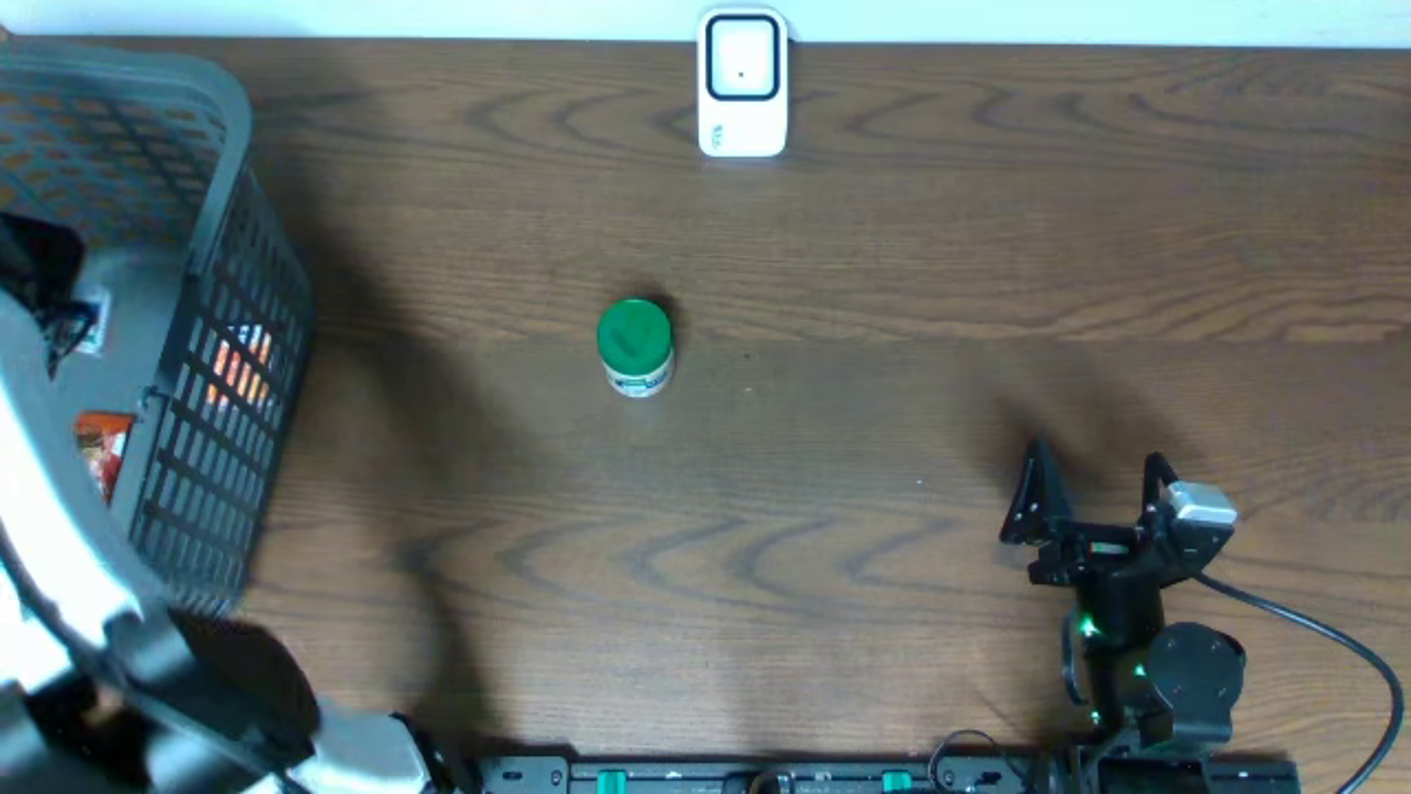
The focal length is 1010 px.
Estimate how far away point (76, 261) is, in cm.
63.0
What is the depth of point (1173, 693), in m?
0.586
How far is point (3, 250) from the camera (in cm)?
48.8
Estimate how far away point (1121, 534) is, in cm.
69.2
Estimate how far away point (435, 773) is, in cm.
70.1
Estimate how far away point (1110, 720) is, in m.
0.661
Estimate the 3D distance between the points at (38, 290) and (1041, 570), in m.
0.655
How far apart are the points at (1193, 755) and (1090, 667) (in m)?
0.081
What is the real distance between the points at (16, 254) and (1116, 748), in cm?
69.0
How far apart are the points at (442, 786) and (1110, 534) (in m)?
0.492
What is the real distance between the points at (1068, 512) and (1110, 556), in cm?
4.0
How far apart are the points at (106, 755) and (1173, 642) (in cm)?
56.5
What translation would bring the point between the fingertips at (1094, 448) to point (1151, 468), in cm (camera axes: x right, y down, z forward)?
4.6, 1.5, 0.7
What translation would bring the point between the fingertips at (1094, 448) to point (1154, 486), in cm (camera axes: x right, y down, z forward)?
4.8, 2.9, 0.6
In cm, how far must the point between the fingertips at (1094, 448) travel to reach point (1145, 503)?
6.1
